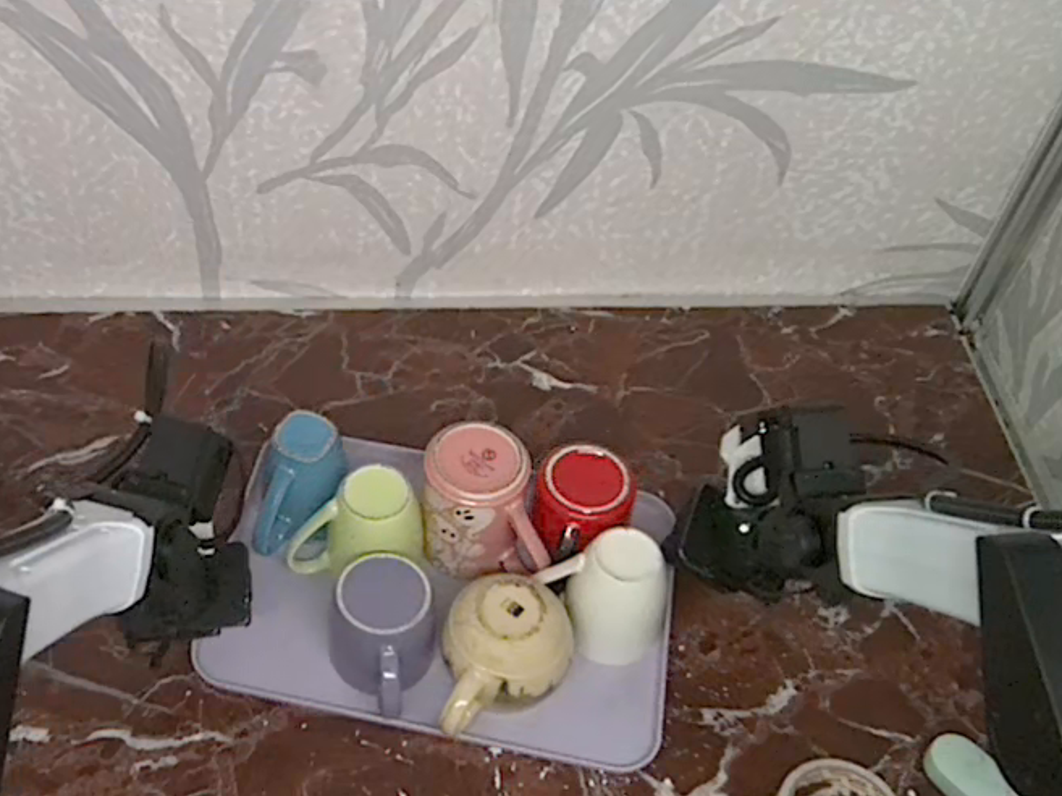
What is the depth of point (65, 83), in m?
1.08
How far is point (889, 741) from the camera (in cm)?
94.0
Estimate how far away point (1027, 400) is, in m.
1.21
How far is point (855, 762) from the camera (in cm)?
89.9
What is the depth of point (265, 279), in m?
1.26
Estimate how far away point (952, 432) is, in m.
1.15
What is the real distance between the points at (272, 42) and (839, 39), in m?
0.50
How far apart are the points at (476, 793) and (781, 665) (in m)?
0.28
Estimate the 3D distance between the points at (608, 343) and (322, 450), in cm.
38.0
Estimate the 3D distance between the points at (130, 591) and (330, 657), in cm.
30.0
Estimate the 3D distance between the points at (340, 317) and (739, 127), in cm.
43.4
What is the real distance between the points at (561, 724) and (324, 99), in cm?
59.0
